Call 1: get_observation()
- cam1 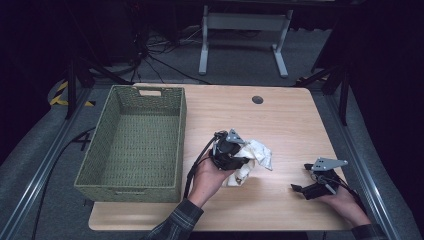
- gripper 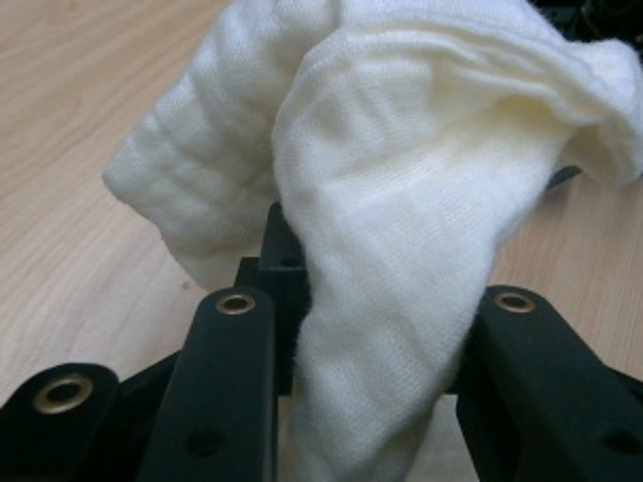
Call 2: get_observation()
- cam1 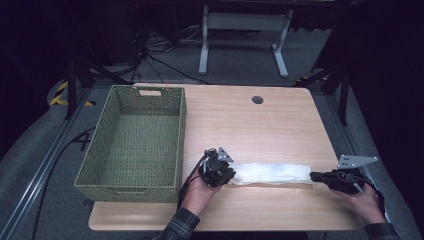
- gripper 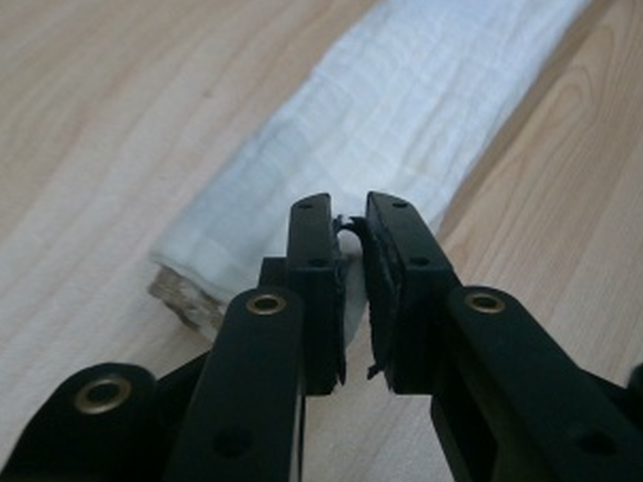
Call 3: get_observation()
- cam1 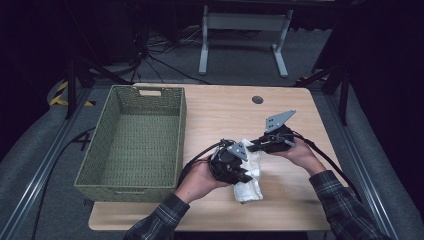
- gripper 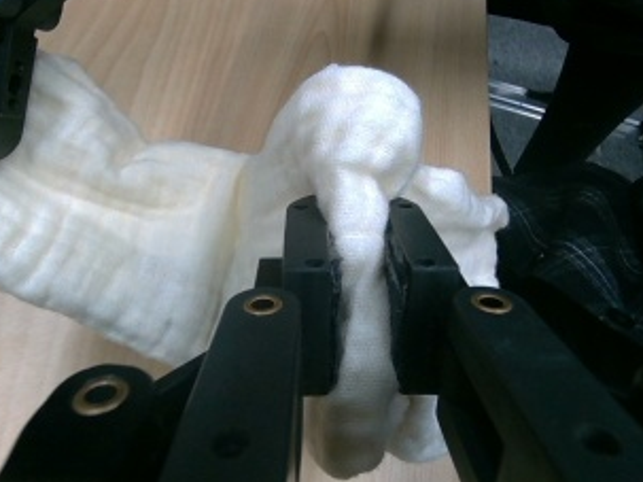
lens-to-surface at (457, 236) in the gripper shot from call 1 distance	3.0 in
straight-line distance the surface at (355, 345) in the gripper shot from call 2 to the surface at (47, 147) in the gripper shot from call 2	5.0 in
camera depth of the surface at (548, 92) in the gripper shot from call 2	8.1 in
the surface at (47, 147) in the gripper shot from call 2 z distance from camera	6.3 in
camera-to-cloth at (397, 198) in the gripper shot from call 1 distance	3.1 in
